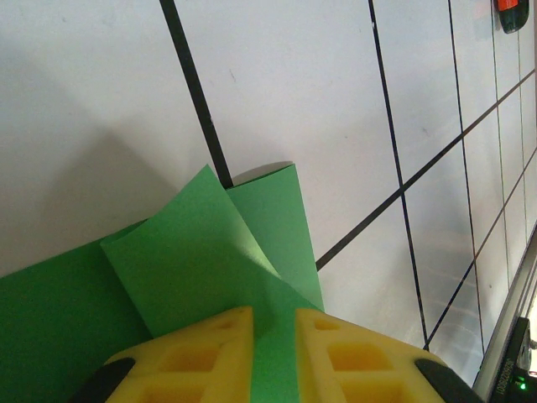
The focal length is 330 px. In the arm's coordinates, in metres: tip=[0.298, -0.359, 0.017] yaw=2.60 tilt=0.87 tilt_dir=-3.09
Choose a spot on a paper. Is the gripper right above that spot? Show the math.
Paper: pixel (201, 252)
Where the gripper would land: (264, 321)
Offset right in the picture ≈ -0.020 m
Offset up in the picture ≈ 0.022 m
Picture right, in the arm's axes = (cos(yaw), sin(yaw)) = (cos(2.60), sin(2.60)) = (-0.857, 0.516)
Picture up, in the arm's axes = (-sin(yaw), cos(yaw)) = (-0.516, -0.857)
Move = offset right · picture right + offset up · picture up = -0.020 · (-0.857, 0.516) + 0.022 · (-0.516, -0.857) = (0.006, -0.029) m
Target = tip + move = (0.298, -0.359) + (0.006, -0.029) = (0.304, -0.388) m
Length of the move = √(0.006² + (-0.029)²) = 0.030 m
Lined up (within 0.02 m)? 0.030 ≥ 0.02, so no
